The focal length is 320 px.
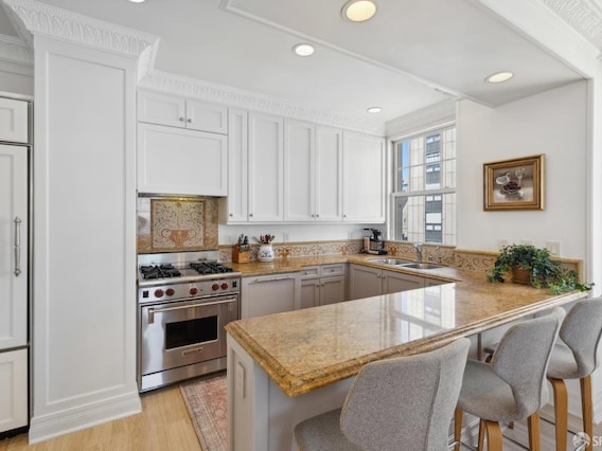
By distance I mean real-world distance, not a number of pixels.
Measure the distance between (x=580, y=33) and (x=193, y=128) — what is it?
293 cm

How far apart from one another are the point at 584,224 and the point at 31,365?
3.77 meters

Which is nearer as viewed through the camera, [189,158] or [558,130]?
[558,130]

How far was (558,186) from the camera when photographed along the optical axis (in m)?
2.31

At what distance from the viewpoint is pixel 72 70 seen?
203 centimetres

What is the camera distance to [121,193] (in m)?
2.18

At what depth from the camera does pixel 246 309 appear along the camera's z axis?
286 cm

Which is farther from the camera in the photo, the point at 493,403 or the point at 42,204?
the point at 42,204

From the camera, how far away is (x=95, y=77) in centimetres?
210

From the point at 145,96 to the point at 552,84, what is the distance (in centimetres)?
317

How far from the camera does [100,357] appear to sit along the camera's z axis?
2.14m

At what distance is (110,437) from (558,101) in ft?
12.6

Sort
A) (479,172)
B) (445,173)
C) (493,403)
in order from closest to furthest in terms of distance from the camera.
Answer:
(493,403) < (479,172) < (445,173)

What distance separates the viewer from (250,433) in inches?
44.5

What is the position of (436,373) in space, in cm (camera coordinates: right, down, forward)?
(36, 40, 84)

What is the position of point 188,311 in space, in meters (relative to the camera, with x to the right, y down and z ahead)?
(-0.92, 0.71, 2.59)

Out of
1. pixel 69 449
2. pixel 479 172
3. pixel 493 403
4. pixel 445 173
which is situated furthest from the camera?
pixel 445 173

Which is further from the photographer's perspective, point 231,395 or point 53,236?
point 53,236

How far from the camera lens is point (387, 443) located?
0.86m

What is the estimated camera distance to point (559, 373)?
1.56 m

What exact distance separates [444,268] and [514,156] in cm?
118

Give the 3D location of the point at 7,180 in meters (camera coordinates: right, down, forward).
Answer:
(-1.77, -0.27, 1.93)

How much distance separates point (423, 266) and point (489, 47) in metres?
2.22
